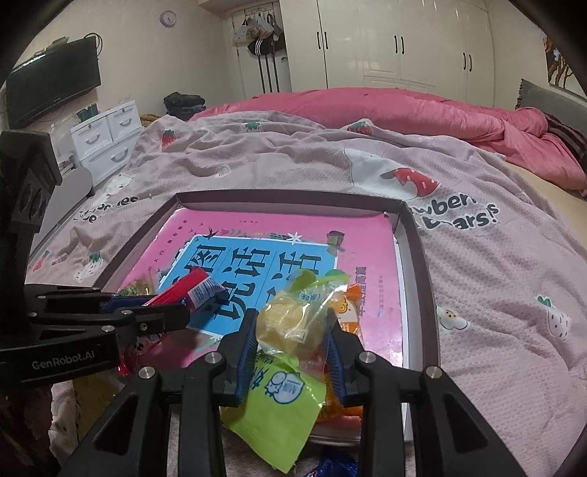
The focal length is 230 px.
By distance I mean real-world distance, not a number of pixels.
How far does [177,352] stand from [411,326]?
7.08 inches

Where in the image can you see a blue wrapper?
(334, 464)

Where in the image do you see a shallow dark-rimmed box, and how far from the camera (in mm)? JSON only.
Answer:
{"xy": [418, 257], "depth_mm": 170}

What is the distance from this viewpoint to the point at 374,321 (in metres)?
0.15

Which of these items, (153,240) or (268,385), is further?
(153,240)

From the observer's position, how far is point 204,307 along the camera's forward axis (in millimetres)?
178

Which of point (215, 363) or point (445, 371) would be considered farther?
point (445, 371)

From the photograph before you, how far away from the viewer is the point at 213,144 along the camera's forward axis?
458 mm

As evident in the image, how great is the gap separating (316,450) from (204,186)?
378 mm

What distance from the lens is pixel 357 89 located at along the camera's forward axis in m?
0.89

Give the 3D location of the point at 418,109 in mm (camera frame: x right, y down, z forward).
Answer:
(370, -429, 473)

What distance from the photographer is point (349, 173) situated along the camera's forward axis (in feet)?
1.03

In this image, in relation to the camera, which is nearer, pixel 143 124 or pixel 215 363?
pixel 215 363

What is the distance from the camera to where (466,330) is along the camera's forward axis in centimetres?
12.9

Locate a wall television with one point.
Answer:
(55, 88)

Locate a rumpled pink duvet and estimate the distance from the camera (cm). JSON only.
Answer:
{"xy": [385, 106], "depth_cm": 48.8}

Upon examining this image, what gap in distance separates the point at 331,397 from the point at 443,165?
1.301 ft

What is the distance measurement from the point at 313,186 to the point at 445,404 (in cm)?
30.7

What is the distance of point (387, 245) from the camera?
207 mm

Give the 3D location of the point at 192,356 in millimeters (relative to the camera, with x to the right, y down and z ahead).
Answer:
(-74, 75, 146)

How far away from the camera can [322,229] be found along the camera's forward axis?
238 millimetres
